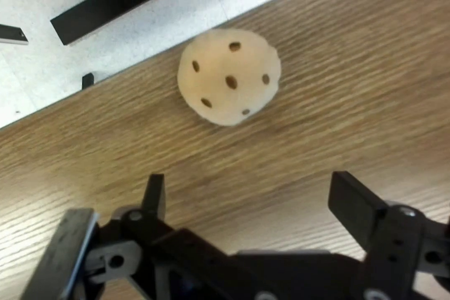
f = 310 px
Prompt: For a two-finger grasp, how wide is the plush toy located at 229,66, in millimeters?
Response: 55mm.

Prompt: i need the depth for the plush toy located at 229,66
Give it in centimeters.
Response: 16.3cm.

